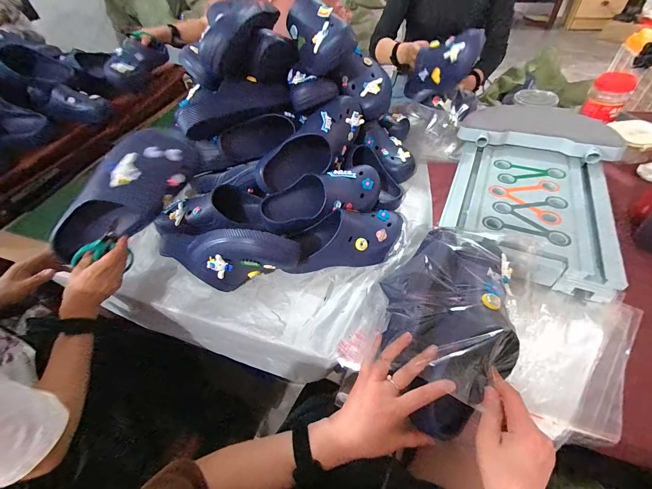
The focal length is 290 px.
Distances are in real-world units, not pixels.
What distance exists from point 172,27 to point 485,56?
1219 millimetres

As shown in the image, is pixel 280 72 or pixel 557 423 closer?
pixel 557 423

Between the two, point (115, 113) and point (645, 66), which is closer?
point (115, 113)

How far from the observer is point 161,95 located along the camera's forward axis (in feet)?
3.77

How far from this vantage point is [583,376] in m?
0.44

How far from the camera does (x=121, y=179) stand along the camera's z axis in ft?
1.58

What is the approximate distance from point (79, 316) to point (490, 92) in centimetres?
132.0

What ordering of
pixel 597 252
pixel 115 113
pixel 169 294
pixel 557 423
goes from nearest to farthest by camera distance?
pixel 557 423 → pixel 597 252 → pixel 169 294 → pixel 115 113

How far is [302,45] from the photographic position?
68.5 cm

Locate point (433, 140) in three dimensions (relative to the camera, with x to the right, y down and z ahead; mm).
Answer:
(335, -322, 917)

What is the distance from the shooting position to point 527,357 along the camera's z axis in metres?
0.45

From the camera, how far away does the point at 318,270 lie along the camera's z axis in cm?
60.8

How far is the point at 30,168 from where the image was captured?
0.78 metres

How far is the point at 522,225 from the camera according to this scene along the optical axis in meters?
0.57

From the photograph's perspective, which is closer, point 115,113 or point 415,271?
point 415,271

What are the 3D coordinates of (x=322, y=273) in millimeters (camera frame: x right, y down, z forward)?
(-8, 61, 614)

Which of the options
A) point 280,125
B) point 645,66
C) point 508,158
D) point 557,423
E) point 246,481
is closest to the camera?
point 246,481

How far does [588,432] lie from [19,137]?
1354mm

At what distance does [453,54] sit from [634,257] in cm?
60.1

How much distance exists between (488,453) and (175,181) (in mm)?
595

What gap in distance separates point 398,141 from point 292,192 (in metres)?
0.35

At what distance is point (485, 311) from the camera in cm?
38.7

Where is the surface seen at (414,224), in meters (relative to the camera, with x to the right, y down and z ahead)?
(0.199, -0.045, 0.667)
